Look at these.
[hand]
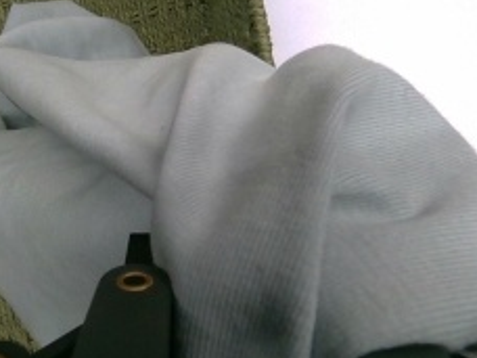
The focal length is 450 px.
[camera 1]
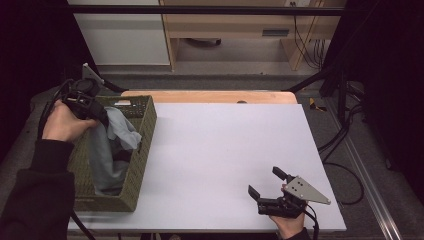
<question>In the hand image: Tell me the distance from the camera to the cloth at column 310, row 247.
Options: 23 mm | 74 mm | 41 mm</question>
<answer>74 mm</answer>
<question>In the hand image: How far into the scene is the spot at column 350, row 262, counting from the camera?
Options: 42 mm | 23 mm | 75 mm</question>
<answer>75 mm</answer>
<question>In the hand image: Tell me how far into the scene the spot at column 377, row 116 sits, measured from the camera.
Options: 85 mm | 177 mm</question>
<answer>85 mm</answer>
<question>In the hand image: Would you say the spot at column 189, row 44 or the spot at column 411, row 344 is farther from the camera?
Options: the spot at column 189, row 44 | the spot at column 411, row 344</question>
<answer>the spot at column 189, row 44</answer>
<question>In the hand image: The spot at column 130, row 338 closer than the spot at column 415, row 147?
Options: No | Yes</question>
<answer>Yes</answer>
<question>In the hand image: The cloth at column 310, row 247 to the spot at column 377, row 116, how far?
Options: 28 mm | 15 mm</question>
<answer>28 mm</answer>
